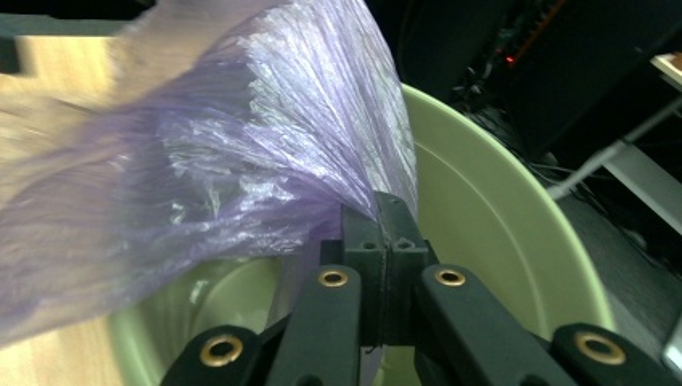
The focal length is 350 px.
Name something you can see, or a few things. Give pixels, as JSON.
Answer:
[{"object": "gathered film", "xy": [225, 161]}]

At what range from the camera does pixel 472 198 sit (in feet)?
0.771

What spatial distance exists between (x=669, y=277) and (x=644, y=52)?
44.74 inches

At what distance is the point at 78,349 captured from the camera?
242mm

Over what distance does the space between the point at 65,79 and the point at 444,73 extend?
145.9cm

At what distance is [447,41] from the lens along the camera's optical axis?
4.829 feet

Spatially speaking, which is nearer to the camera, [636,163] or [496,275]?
[496,275]

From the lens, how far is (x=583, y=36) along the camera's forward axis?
4.843 ft

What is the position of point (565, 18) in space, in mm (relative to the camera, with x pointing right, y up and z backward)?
(1034, 801, -1592)

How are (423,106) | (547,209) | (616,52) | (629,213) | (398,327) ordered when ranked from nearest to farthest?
(398,327), (547,209), (423,106), (616,52), (629,213)

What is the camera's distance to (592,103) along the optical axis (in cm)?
137.5

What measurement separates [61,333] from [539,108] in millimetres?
1896

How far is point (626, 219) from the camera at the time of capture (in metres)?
1.760

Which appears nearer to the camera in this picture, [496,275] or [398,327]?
[398,327]

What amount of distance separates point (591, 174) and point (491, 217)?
6.333 ft

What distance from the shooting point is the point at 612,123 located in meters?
1.549

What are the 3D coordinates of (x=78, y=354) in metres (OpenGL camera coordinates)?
(-0.181, -0.112, -0.240)

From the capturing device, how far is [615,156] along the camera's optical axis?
5.138ft
